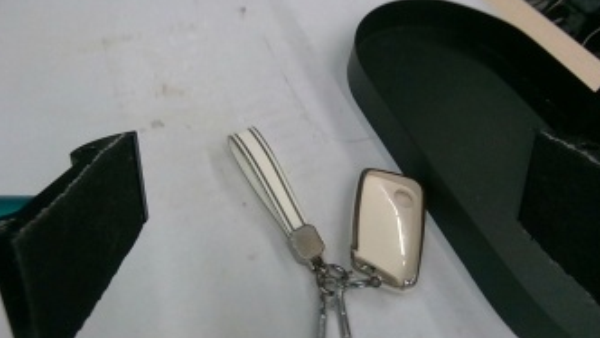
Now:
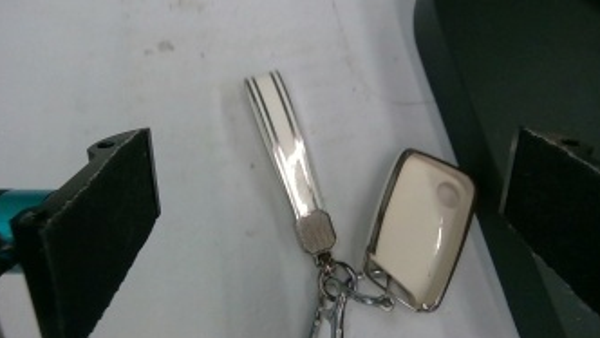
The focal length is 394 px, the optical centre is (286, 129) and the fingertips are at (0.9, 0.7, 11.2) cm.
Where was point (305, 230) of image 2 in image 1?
[298, 242]
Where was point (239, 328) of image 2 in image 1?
[257, 336]
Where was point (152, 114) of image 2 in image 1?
[153, 176]
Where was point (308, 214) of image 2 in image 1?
[297, 229]
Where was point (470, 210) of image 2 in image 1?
[422, 207]
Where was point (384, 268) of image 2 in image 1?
[367, 261]
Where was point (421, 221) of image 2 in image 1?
[388, 219]
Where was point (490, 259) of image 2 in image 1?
[449, 246]
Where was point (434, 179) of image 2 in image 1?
[390, 189]
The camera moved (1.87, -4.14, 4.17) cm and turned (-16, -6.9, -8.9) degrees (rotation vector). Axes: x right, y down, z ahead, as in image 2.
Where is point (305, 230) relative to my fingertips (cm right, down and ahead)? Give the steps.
Match in image 1: (298, 242)
Lens distortion: small
With the camera's turn undone = (298, 242) rotated by (16, 6.9, 8.9) degrees = (336, 134)
Shift in y = 134 - 230 = -96 px
Pixels from centre = 134 - 129 = 5 px
Depth = (focal length · move down - pixels from centre · move ahead) / shift = (394 · (-4.14) - 5 · 4.17) / (-96) = (-1631.16 - 20.85) / (-96) = -1652.01 / (-96) = 17.2 cm
Right of the camera = (x - centre x) · depth / focal length = (305 - 286) · 17.2 / 394 = 0.8 cm
Down from the camera = (y - centre y) · depth / focal length = (230 - 129) · 17.2 / 394 = 4.4 cm
From the fingertips = (right, down, depth) - fingertips = (0.8, 4.4, 17.2) - (0.9, 0.7, 11.2) = (-0.1, 3.7, 6.0) cm
If I closed now, would that point be between the fingertips? no
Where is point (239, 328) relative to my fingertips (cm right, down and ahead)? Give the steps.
Match in image 1: (257, 336)
Lens distortion: small
With the camera's turn undone = (257, 336) rotated by (16, 6.9, 8.9) degrees = (285, 208)
Shift in y = 208 - 328 = -120 px
Pixels from centre = 208 - 129 = 79 px
Depth = (focal length · move down - pixels from centre · move ahead) / shift = (394 · (-4.14) - 79 · 4.17) / (-120) = (-1631.16 - 329.43) / (-120) = -1960.59 / (-120) = 16.3 cm
Right of the camera = (x - centre x) · depth / focal length = (239 - 286) · 16.3 / 394 = -1.9 cm
Down from the camera = (y - centre y) · depth / focal length = (328 - 129) · 16.3 / 394 = 8.2 cm
From the fingertips = (right, down, depth) - fingertips = (-1.9, 8.2, 16.3) - (0.9, 0.7, 11.2) = (-2.8, 7.5, 5.1) cm
If I closed now, would that point be between the fingertips? no
